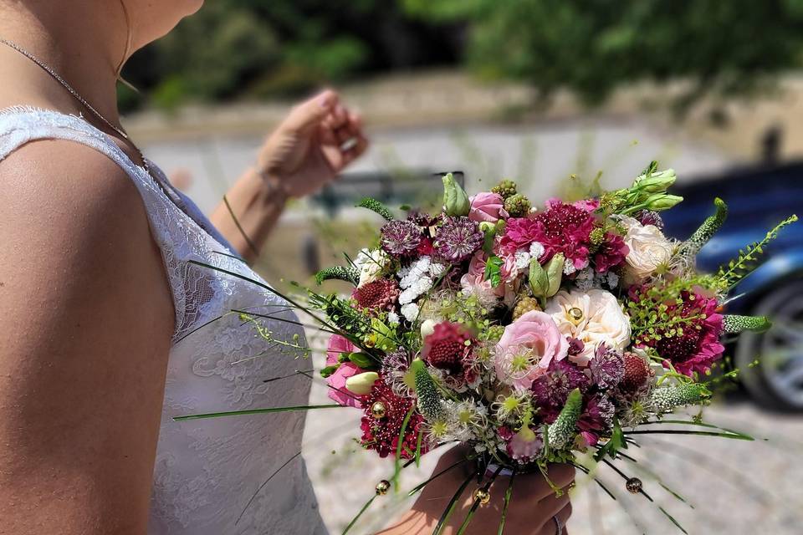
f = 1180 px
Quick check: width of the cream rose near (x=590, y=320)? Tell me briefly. Looks like 6.8cm.
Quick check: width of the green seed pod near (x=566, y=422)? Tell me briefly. Looks like 1.5cm.
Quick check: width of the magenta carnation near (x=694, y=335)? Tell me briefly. Looks like 6.2cm.
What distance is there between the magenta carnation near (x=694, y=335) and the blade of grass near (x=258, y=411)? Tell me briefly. About 33.8cm.
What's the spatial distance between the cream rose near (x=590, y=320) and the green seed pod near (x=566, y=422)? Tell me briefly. I'd say 9.8cm.
